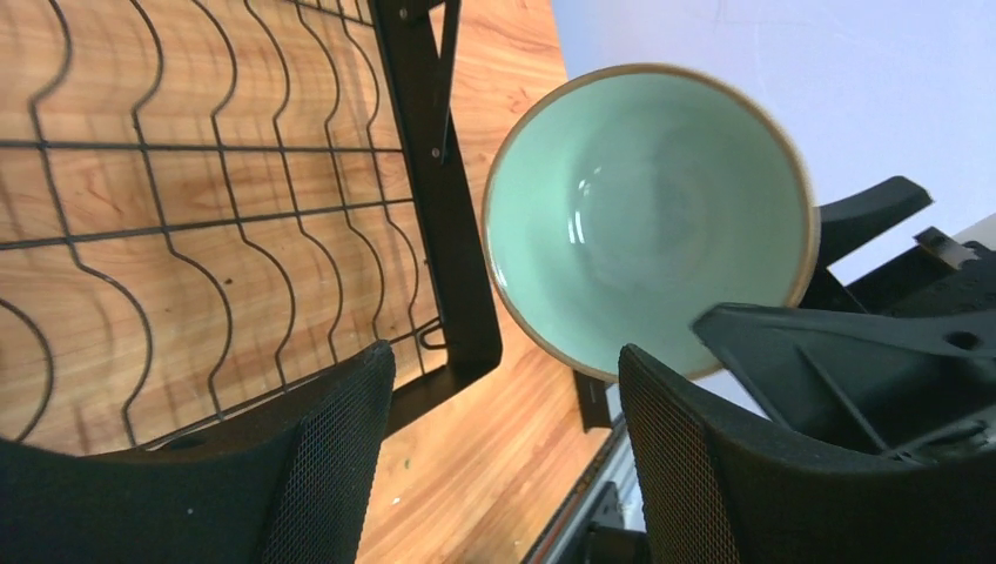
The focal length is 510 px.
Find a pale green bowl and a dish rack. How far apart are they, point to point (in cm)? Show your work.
Pale green bowl: pixel (652, 222), depth: about 20.6 cm
Dish rack: pixel (240, 237), depth: about 28.0 cm
Difference across the image: about 20.8 cm
Depth difference = 28.0 - 20.6 = 7.4 cm
Distance = sqrt(difference across the image^2 + depth difference^2) = sqrt(20.8^2 + 7.4^2) = 22.1 cm
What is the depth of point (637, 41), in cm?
69.3
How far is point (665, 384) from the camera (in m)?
0.107
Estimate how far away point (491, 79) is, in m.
0.530
